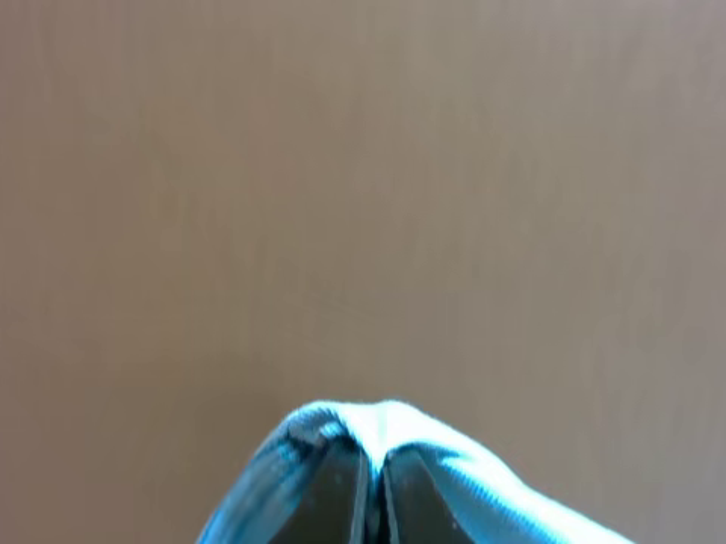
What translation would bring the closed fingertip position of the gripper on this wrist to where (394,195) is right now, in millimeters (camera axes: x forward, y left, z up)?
(82, -9, 61)

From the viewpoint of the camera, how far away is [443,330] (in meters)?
0.185

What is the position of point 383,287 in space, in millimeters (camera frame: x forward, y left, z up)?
(182, -8, -6)

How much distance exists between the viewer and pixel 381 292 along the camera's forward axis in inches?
7.17

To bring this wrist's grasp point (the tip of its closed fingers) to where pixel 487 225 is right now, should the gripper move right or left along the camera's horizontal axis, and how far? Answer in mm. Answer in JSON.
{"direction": "right", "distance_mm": 44}

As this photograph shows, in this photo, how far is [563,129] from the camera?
17.4 cm

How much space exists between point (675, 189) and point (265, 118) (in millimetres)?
151

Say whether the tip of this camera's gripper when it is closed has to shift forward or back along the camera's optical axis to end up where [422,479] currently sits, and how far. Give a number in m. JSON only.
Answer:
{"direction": "back", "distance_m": 0.025}

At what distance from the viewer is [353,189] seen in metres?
0.176

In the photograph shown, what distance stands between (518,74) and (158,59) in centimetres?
12.4

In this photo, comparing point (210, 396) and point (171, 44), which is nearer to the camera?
point (171, 44)

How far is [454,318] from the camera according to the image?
0.604 feet

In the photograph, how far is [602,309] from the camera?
185mm

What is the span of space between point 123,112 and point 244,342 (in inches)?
3.58

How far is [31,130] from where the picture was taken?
172 mm

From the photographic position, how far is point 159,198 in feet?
0.577

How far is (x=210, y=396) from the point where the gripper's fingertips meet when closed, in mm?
111

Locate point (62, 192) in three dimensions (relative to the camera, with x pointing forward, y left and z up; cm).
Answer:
(17.5, 10.6, 2.8)

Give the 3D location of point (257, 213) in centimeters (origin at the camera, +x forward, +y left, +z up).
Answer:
(17.7, 3.7, 2.1)

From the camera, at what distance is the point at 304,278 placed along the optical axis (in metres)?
0.181

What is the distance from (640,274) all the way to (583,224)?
3.0 centimetres

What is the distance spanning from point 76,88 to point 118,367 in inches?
3.95

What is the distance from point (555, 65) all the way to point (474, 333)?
3.95 inches
